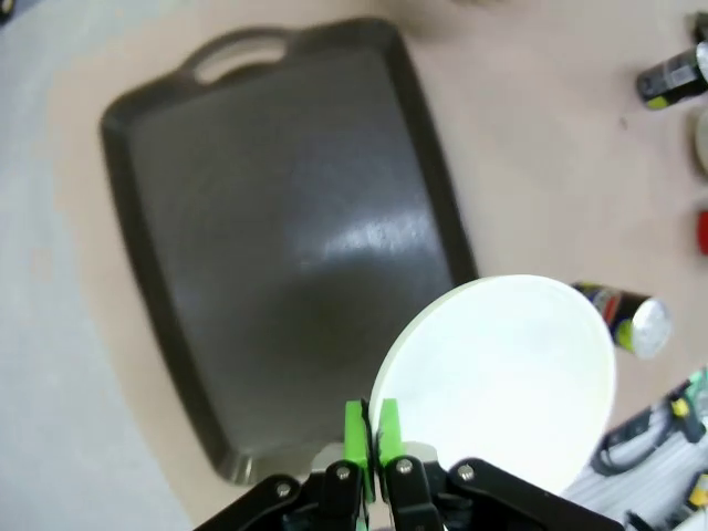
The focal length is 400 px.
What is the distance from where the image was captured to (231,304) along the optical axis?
1.139 feet

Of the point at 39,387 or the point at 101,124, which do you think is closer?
the point at 101,124

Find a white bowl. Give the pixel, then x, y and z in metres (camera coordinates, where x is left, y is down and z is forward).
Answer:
(498, 376), at (-0.056, 0.041, 0.145)

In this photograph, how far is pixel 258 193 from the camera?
339 mm

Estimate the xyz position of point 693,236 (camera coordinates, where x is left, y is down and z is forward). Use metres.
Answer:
(-0.436, -0.046, 0.381)

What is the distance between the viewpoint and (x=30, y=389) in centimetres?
34.2

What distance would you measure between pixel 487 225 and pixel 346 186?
0.14 m

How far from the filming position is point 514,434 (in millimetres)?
146

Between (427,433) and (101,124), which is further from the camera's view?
(101,124)

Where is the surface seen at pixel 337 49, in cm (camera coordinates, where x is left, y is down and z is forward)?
(1.4, -20.2, 32.6)

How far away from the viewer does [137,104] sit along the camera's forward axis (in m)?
0.31

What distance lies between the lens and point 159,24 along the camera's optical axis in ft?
1.03

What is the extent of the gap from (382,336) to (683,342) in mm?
413

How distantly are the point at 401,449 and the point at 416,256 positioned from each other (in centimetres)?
25.9

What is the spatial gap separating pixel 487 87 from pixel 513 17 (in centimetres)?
9.9

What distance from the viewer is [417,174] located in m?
0.35

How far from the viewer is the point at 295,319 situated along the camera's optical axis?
35.3cm

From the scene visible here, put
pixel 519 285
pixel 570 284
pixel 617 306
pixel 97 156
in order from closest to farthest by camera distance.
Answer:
pixel 519 285, pixel 617 306, pixel 97 156, pixel 570 284
